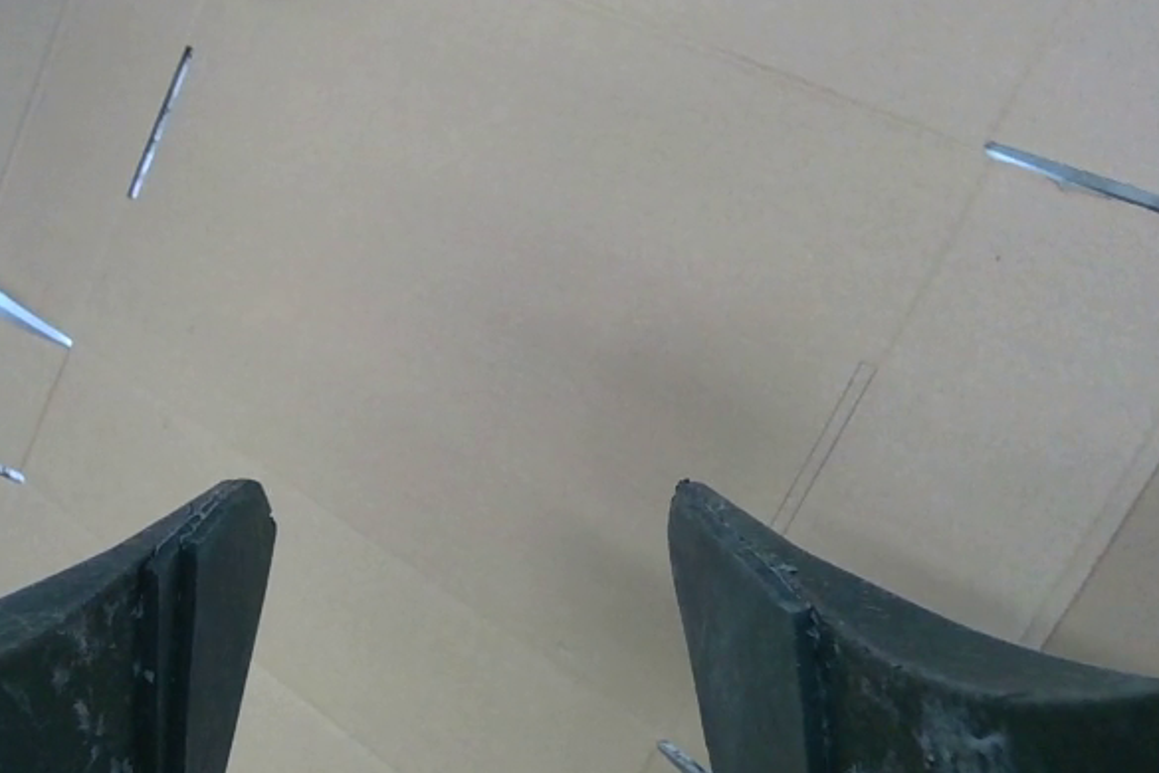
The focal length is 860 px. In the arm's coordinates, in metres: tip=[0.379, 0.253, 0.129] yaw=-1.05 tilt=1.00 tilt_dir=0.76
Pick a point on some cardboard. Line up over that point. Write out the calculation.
Cardboard: pixel (575, 236)
Where the gripper would land: (617, 482)
Gap right in the picture ~ -0.011 m
Gap up in the picture ~ 0.073 m
Picture right, in the arm's axes = (cos(yaw), sin(yaw)) = (cos(-1.05), sin(-1.05)) = (0.498, -0.867)
Picture up, in the arm's axes = (-sin(yaw), cos(yaw)) = (0.867, 0.498)
Move = gap right * picture right + gap up * picture up = -0.011 * (0.498, -0.867) + 0.073 * (0.867, 0.498) = (0.058, 0.046) m
Goal = tip + move = (0.379, 0.253) + (0.058, 0.046) = (0.437, 0.299) m
Distance to move = sqrt(0.058**2 + 0.046**2) = 0.074 m
Lined up before moving (within 0.02 m)? 0.074 >= 0.02, so no
